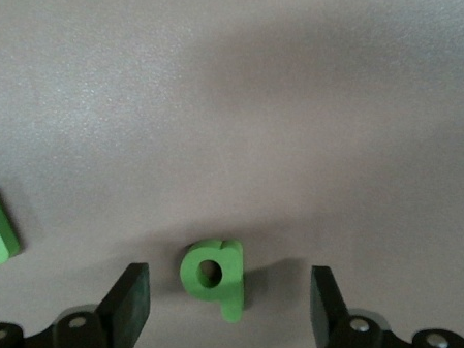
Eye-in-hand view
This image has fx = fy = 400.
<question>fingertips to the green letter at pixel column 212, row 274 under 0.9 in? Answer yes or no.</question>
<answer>yes</answer>
